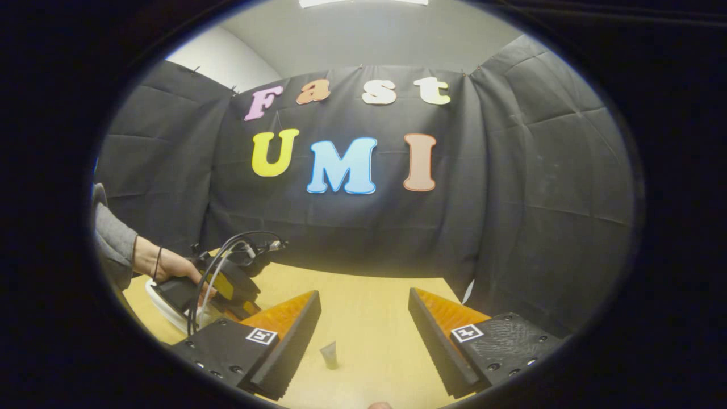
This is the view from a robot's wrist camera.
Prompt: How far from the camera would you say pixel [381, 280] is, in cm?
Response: 69 centimeters or so.

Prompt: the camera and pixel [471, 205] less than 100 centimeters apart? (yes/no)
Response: Yes.

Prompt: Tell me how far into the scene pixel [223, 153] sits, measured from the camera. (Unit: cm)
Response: 84 centimeters, roughly.

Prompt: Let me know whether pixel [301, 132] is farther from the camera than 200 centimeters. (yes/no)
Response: No.

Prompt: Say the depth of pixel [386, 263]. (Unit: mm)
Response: It's about 841 millimeters away.

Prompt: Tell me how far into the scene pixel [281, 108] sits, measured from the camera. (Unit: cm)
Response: Somewhere near 77 centimeters.

